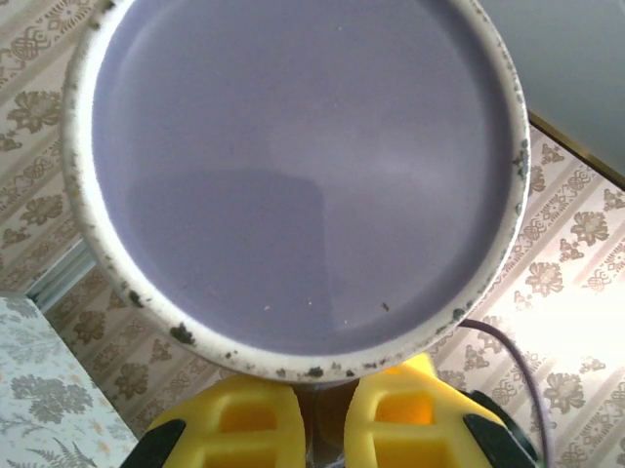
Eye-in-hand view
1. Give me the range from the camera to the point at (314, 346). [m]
It's 0.061 m away.
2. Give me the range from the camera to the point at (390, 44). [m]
It's 0.066 m away.
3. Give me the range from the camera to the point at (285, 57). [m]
It's 0.063 m away.
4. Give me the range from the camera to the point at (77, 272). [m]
It's 0.766 m away.
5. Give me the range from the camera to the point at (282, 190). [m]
It's 0.063 m away.
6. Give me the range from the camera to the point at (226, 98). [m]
It's 0.061 m away.
